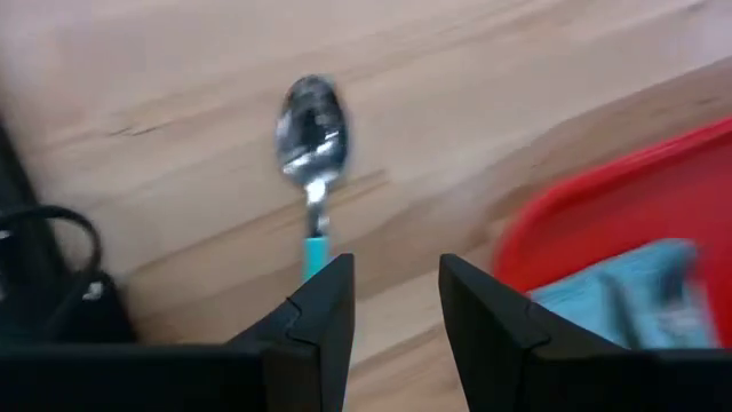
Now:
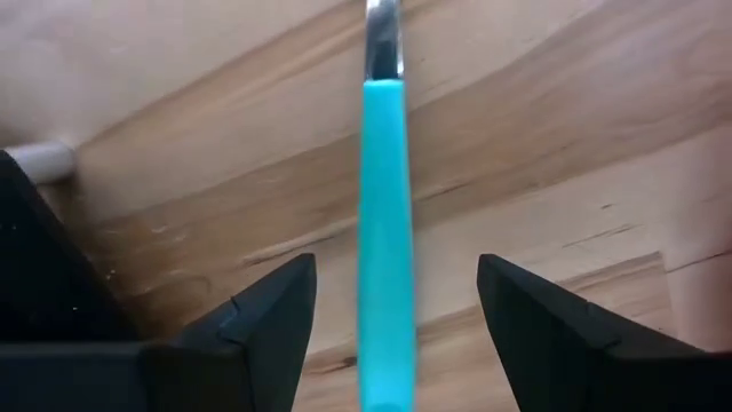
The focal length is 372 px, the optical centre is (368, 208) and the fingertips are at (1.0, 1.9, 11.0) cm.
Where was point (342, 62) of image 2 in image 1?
[293, 230]
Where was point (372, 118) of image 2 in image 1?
[311, 253]
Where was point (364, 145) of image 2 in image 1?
[305, 265]
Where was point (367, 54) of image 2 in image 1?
[308, 226]
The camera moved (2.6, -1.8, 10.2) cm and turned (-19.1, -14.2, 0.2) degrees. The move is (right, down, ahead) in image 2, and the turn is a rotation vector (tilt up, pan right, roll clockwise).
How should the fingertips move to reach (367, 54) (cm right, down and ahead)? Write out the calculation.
Same point in image 1: (308, 226)
Lens distortion: small
Corrected for the turn = (308, 226) rotated by (19.1, 14.2, -0.2) degrees = (401, 99)
Disparity in y = 99 − 54 = 45 px
Pixels from centre = 99 − 208 = -109 px
Depth = (focal length × move down − pixels from centre × move ahead) / disparity = (372 × (-1.8) − (-109) × 10.2) / 45 = (-669.6 − (-1111.8)) / 45 = 442.2 / 45 = 9.8 cm
Right of the camera = (x − centre x) × depth / focal length = (367 − 368) × 9.8 / 372 = 0.0 cm
Down from the camera = (y − centre y) × depth / focal length = (54 − 208) × 9.8 / 372 = -4.1 cm
Offset = (right, down, depth) − fingertips = (0.0, -4.1, 9.8) − (1.0, 1.9, 11.0) = (-1.0, -6.0, -1.2) cm
If I closed now, would that point be between the fingertips? no
